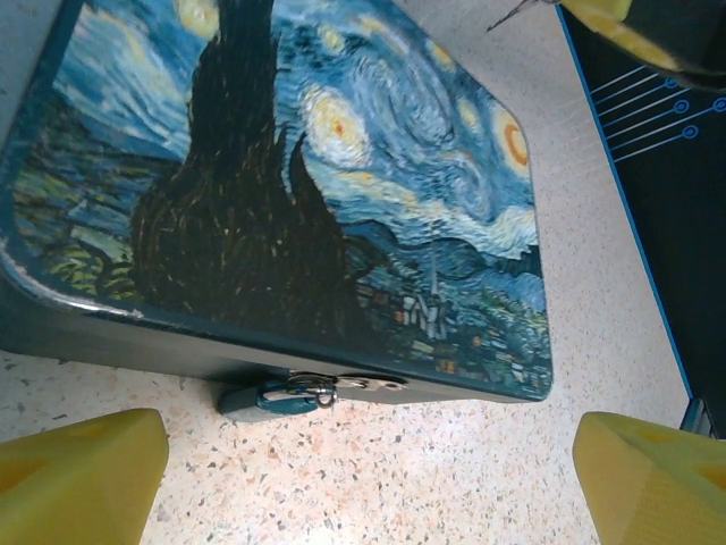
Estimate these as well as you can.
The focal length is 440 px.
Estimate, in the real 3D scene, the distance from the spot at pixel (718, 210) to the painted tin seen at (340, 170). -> 67.7 cm.
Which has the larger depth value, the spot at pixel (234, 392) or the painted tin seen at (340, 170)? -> The spot at pixel (234, 392).
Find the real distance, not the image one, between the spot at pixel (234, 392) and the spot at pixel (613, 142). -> 70.1 cm.
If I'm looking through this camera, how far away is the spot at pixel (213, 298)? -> 8.1 cm.
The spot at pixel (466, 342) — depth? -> 13.3 cm.
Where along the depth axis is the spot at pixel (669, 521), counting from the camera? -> 6.6 cm.
